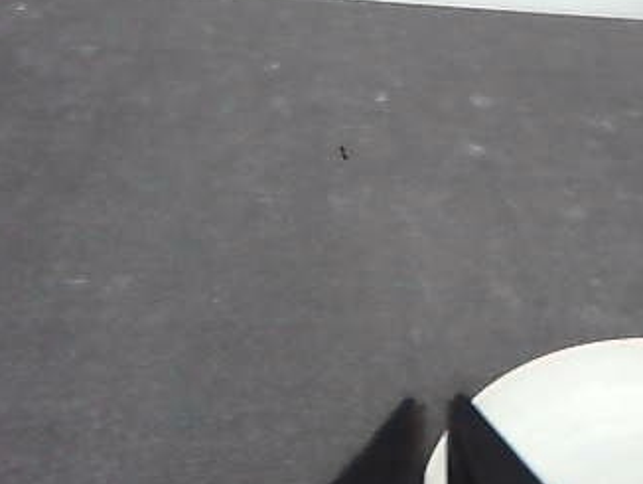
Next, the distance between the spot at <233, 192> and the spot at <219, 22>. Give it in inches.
10 inches
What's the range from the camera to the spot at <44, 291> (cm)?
37 centimetres
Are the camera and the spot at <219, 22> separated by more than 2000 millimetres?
no
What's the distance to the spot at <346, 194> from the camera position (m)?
0.45 metres
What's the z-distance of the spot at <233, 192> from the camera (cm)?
45 centimetres
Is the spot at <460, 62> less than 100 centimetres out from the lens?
yes
